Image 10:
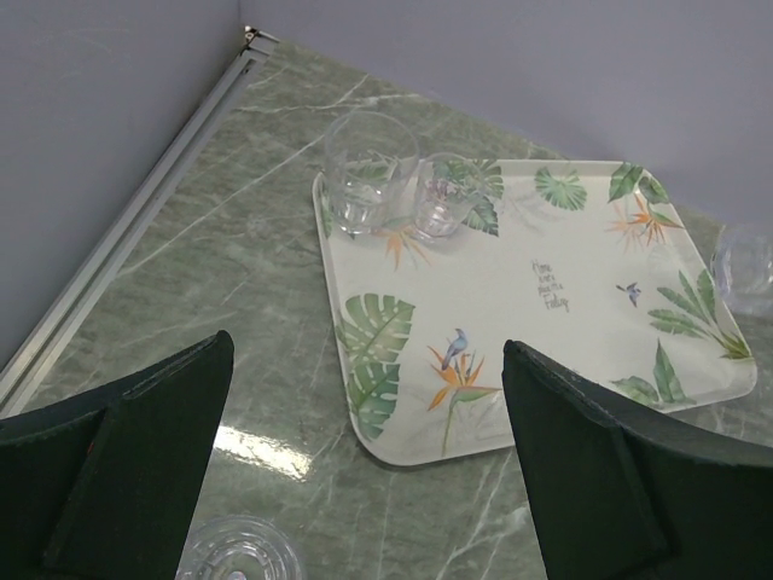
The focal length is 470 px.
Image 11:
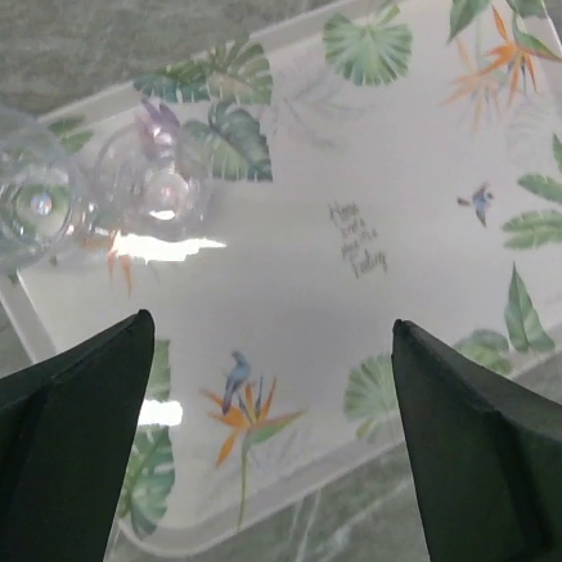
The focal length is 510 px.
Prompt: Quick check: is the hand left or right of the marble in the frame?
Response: right

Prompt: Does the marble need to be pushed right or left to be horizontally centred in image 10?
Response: right

